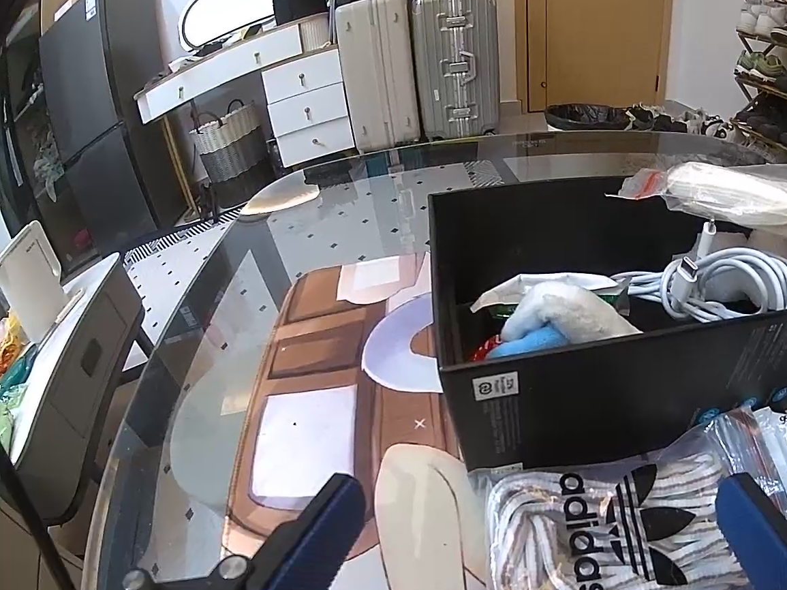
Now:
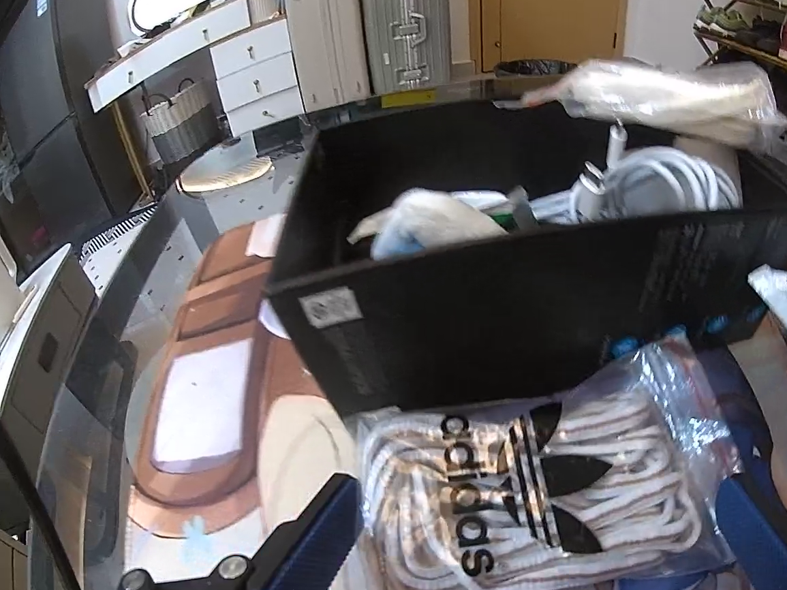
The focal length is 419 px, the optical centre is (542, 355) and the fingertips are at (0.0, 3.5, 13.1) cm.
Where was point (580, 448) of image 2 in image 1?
[671, 502]
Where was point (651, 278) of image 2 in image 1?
[739, 365]
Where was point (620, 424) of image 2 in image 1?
[701, 482]
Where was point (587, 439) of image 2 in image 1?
[676, 494]
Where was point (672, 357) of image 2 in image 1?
[739, 426]
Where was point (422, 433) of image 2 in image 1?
[543, 489]
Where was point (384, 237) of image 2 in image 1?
[520, 317]
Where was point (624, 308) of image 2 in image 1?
[715, 387]
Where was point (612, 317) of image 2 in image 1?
[704, 394]
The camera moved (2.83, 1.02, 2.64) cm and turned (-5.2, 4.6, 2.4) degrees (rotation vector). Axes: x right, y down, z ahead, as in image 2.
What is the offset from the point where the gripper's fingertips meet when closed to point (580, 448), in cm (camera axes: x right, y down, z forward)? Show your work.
Same point in image 1: (671, 502)
Lens distortion: too large to triangulate
Estimated depth ≈ 11.3 cm
Right of the camera = (x - centre x) × depth / focal length = (580 - 542) × 11.3 / 419 = 1.0 cm
Down from the camera = (y - centre y) × depth / focal length = (448 - 355) × 11.3 / 419 = 2.5 cm
Offset = (right, down, depth) - fingertips = (1.0, 2.5, 11.3) - (0.0, 3.5, 13.1) = (1.0, -1.0, -1.8) cm
Would the fingertips close on that exact spot? maybe
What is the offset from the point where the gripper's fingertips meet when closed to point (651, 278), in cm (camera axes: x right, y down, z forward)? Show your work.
Same point in image 1: (739, 365)
Lens distortion: too large to triangulate
Estimated depth ≈ 12.2 cm
Right of the camera = (x - centre x) × depth / focal length = (651 - 542) × 12.2 / 419 = 3.2 cm
Down from the camera = (y - centre y) × depth / focal length = (278 - 355) × 12.2 / 419 = -2.2 cm
Offset = (right, down, depth) - fingertips = (3.2, -2.2, 12.2) - (0.0, 3.5, 13.1) = (3.2, -5.7, -0.9) cm
Would the fingertips close on that exact spot? no
